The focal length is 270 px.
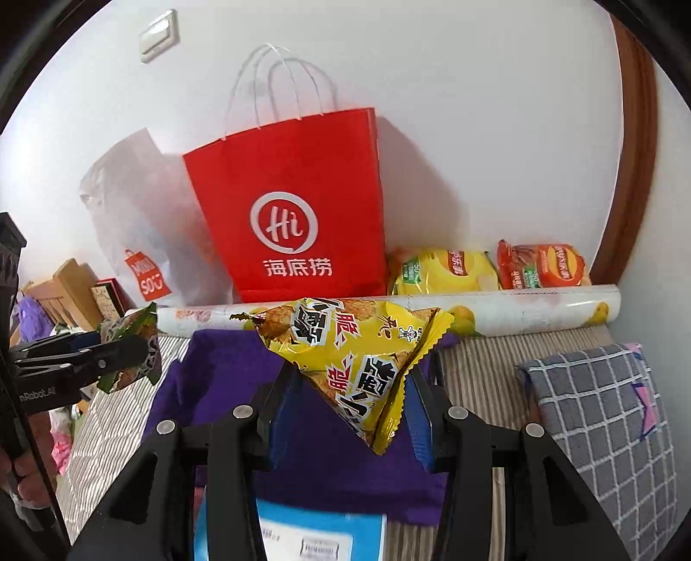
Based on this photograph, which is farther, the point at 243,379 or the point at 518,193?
the point at 518,193

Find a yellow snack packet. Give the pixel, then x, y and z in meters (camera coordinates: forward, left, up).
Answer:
[350,354], at (0.099, 0.000, -0.023)

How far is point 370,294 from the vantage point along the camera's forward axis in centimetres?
35.8

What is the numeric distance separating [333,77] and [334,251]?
0.244m

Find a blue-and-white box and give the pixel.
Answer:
[311,535]

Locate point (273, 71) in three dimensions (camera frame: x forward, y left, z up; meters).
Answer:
(0.261, 0.109, 0.310)

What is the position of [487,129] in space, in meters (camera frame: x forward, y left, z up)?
(0.291, -0.195, 0.235)

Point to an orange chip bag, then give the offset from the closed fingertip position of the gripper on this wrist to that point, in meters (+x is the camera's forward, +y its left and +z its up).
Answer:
(540, 266), offset (0.218, -0.302, 0.081)

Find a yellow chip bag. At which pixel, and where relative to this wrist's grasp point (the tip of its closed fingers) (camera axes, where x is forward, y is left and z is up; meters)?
(441,272), offset (0.235, -0.127, 0.067)

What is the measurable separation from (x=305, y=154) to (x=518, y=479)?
0.290 meters

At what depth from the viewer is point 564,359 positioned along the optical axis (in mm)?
238

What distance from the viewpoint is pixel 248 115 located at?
1.007ft

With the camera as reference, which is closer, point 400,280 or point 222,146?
point 222,146

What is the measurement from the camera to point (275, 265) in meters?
0.346

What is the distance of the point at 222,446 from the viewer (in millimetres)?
58

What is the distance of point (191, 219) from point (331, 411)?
33.6 cm

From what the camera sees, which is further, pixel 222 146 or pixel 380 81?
pixel 380 81

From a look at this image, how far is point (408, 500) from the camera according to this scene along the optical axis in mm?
180

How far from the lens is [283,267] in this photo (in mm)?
347

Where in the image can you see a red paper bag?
[294, 216]

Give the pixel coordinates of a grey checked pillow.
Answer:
(605,410)

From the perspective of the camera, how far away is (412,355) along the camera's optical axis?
102 mm

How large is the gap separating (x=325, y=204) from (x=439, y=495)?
30.7 cm
